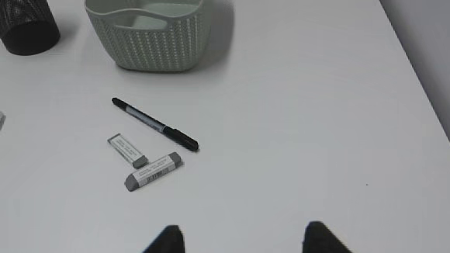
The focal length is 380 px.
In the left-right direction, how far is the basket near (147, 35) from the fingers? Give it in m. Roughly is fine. left: 0.11 m
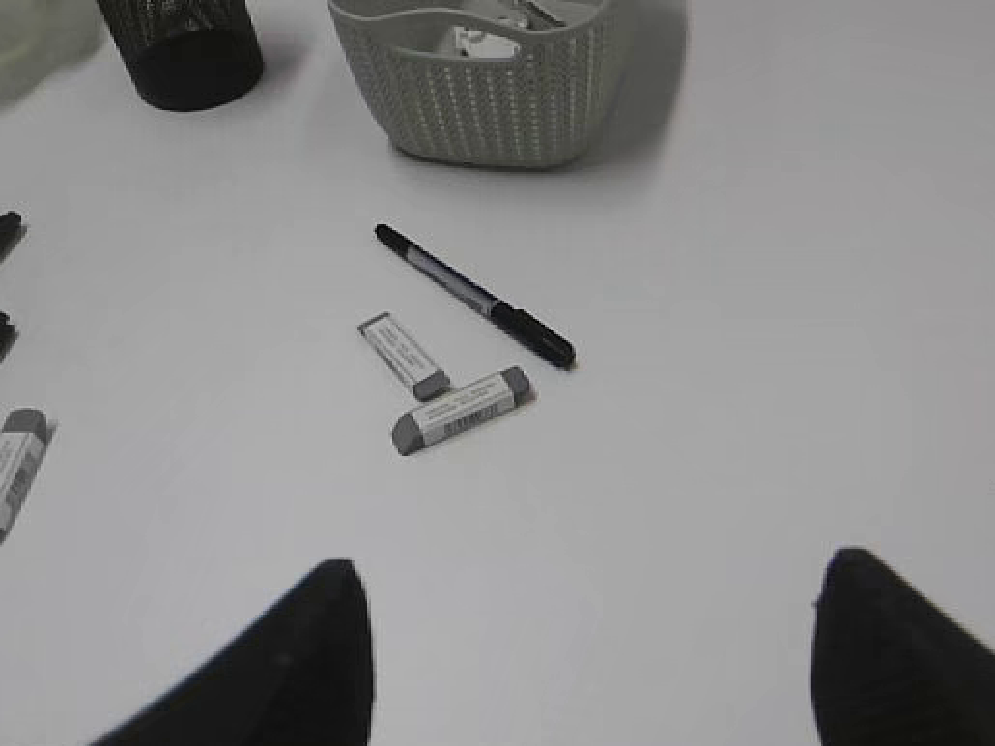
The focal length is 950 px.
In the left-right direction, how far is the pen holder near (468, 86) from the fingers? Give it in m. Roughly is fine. left: 0.06 m
